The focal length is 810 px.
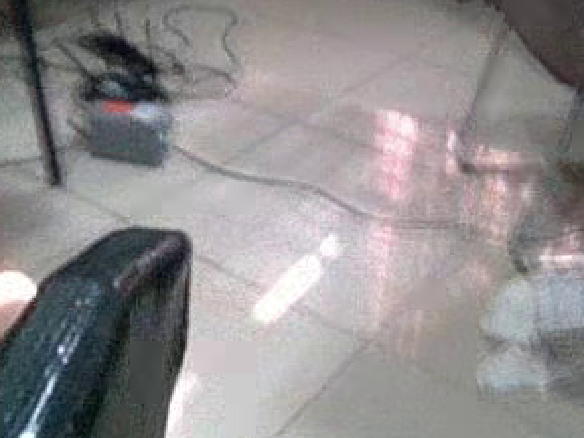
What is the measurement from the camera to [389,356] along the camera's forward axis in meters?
1.227

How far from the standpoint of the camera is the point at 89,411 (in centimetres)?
6.7

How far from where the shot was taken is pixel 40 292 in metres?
0.079

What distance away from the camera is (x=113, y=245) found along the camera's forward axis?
93 millimetres

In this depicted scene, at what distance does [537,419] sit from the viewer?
3.714 ft

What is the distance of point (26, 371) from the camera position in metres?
0.068

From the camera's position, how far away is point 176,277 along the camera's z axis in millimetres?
97

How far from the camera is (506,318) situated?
1.275 m
